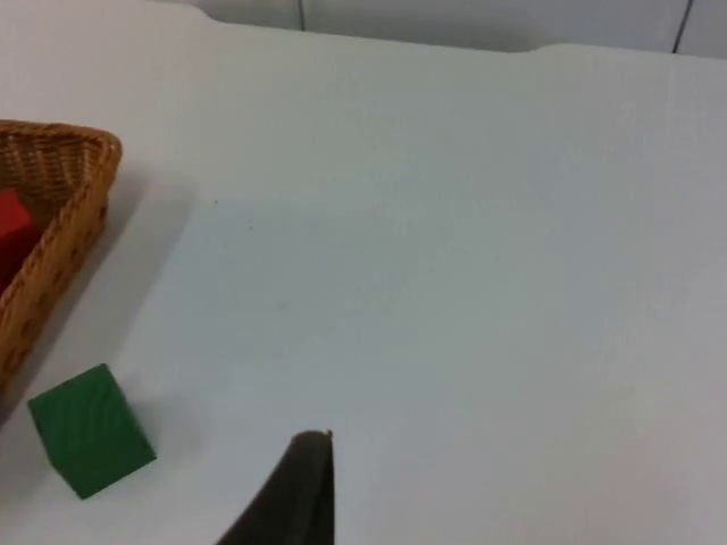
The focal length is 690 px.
[INFO] nearest pick (the green cube at pixel (x=89, y=432), the basket at pixel (x=57, y=193)): green cube
[INFO] real distance the basket at pixel (x=57, y=193) to the green cube at pixel (x=89, y=432) (millimetres): 273
[INFO] more distant: point (x=620, y=149) or point (x=126, y=321): point (x=620, y=149)
